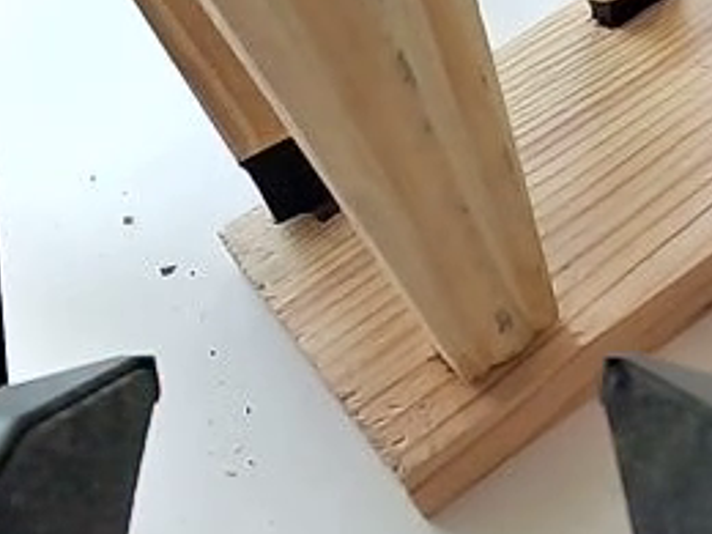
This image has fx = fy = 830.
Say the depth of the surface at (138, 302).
It's roughly 0.336 m from the lens.
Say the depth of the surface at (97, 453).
It's roughly 0.086 m from the lens.
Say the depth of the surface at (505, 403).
It's roughly 0.223 m from the lens.
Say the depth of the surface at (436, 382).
It's roughly 0.235 m from the lens.
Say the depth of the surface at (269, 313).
It's roughly 0.308 m from the lens.
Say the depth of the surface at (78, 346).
It's roughly 0.333 m from the lens.
